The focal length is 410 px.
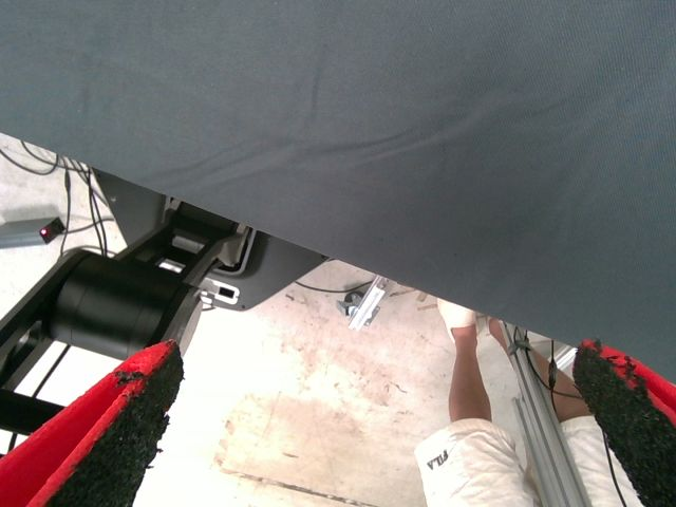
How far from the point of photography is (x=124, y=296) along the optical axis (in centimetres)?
50.5

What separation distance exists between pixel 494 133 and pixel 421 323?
1286mm

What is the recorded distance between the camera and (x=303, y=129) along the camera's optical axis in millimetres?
229

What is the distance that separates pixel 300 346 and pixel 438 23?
1439 mm

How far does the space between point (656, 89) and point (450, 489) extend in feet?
3.02

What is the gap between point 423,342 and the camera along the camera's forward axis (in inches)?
59.07

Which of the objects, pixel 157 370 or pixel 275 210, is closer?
pixel 157 370

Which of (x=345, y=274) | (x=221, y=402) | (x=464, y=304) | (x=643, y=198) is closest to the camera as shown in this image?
(x=643, y=198)

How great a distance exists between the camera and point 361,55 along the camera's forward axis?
207mm

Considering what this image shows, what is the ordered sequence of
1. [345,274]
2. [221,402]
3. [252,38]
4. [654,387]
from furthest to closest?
[221,402] → [345,274] → [252,38] → [654,387]

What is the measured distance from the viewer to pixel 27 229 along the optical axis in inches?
48.89

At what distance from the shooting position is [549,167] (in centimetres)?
23.1

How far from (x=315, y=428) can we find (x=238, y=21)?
1836 mm

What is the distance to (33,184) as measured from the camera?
1223mm

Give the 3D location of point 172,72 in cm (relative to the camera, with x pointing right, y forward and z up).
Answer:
(-9.2, 21.7, 9.5)

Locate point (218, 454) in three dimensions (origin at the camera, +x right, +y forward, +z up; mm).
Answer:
(-603, 1925, -989)

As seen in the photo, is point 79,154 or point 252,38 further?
point 79,154

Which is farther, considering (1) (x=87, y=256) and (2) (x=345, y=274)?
(2) (x=345, y=274)

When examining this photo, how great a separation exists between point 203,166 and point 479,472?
90.3 centimetres

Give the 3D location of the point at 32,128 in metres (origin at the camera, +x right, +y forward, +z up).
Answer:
(-0.185, 0.238, 0.071)

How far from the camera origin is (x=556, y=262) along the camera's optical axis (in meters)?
0.26

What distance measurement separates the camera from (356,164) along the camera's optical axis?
238 millimetres

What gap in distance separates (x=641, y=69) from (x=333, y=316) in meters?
1.30
